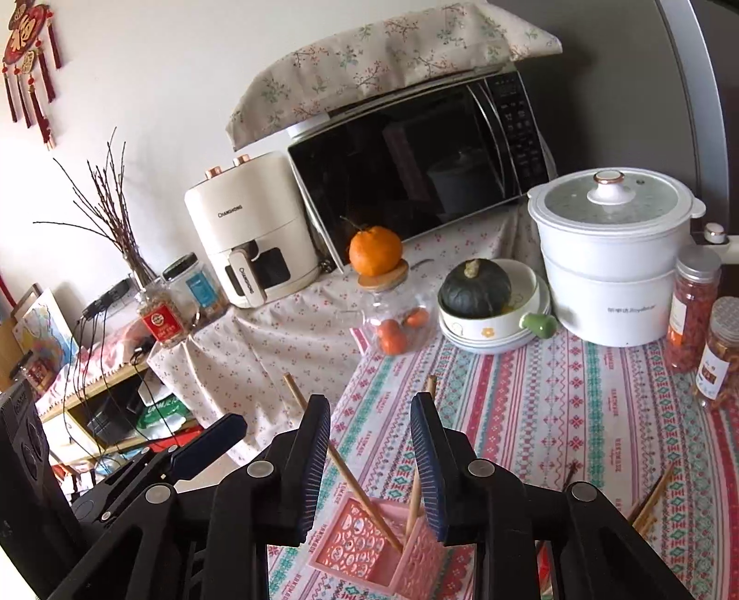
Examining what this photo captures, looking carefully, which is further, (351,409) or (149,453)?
(351,409)

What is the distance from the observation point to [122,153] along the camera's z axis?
743 mm

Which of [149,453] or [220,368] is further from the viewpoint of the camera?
[220,368]

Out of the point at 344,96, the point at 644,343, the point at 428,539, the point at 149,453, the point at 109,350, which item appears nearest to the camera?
the point at 149,453

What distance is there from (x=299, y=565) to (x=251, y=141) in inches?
22.70

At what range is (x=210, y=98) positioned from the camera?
28.88 inches

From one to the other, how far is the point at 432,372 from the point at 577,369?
0.212 m

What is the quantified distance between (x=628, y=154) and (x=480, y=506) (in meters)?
0.761

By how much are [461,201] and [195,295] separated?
1.979 feet

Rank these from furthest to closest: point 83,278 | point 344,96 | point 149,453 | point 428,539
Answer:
point 83,278
point 344,96
point 428,539
point 149,453

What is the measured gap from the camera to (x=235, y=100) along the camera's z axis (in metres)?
0.749

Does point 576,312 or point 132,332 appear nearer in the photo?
point 576,312

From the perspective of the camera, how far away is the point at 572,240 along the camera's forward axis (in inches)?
13.04

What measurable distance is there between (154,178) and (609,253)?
3.455 ft

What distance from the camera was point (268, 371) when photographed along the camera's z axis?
0.758 metres

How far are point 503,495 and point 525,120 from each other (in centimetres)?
66.4

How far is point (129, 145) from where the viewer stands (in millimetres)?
738

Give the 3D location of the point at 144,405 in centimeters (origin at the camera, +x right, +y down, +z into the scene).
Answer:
(-67.7, 31.1, 83.1)

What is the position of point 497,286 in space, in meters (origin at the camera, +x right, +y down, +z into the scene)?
(0.177, -0.020, 0.450)

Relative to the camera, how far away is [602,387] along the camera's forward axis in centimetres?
33.9

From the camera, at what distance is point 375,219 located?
0.609m

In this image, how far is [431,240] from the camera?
0.671 m

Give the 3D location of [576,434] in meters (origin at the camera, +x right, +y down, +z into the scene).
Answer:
(0.231, 0.149, 0.310)
